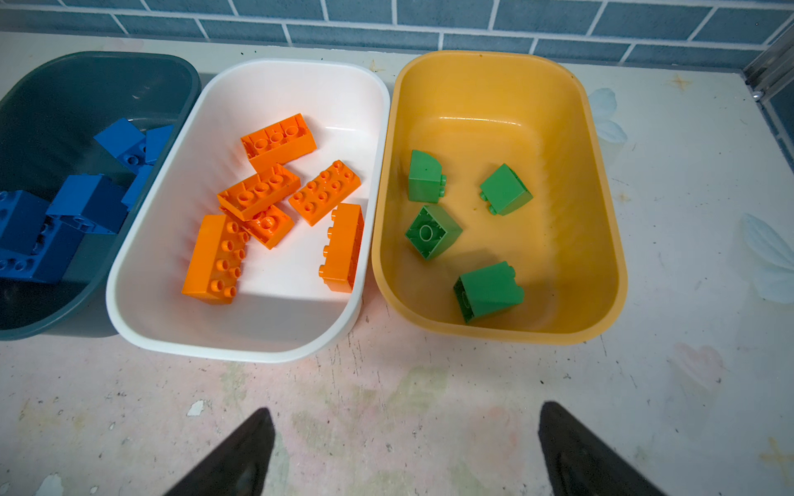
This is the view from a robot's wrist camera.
Input: Cropping steadily from the left border, which object starts losing pixels first: the orange oblong plastic brick located at (337, 181) or the green brick located at (503, 188)?
A: the green brick
B: the orange oblong plastic brick
Output: B
Input: Would moving the orange oblong plastic brick located at (337, 181) a bit to the left, as the camera sees it, bring it sideways closer to the green brick located at (503, 188)?
A: no
B: yes
Output: A
